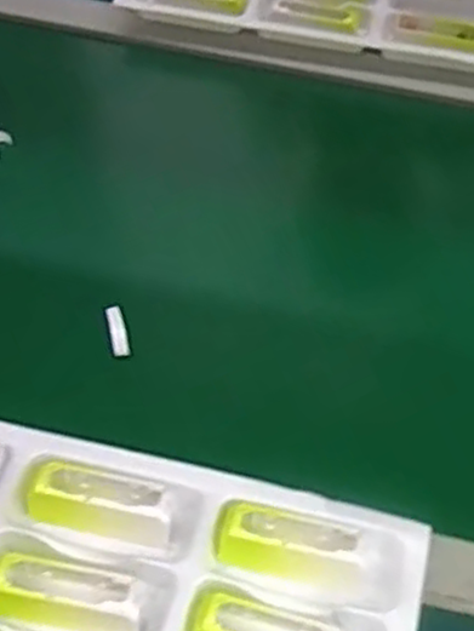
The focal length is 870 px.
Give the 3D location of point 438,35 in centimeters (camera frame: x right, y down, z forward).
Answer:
(17.7, -24.6, 75.9)

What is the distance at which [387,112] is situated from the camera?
29.74 inches

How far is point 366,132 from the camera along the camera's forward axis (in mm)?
748

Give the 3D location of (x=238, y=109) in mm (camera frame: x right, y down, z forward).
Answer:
(2, -181, 771)

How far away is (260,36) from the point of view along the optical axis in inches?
30.59

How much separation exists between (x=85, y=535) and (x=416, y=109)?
47.0 centimetres

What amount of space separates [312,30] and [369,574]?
0.490 m

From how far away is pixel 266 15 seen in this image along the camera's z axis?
772mm

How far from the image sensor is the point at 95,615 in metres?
0.447

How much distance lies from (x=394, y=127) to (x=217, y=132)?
15.3 cm

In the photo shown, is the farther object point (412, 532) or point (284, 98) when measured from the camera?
point (284, 98)

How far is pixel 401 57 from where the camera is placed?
0.754 m

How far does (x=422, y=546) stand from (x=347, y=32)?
0.478 metres

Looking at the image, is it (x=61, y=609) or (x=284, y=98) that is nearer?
(x=61, y=609)

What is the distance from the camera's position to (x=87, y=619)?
1.465 ft

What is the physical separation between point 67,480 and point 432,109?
45.9 centimetres

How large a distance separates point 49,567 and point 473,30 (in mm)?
573

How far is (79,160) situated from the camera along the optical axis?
723 mm

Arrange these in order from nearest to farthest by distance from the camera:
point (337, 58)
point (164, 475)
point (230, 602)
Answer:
point (230, 602), point (164, 475), point (337, 58)

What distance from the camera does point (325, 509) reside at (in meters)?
0.476

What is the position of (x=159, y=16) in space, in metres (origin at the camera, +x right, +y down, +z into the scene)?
(-0.068, -0.267, 0.790)

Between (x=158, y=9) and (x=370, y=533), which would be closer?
(x=370, y=533)

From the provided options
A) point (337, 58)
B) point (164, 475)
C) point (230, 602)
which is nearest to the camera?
point (230, 602)
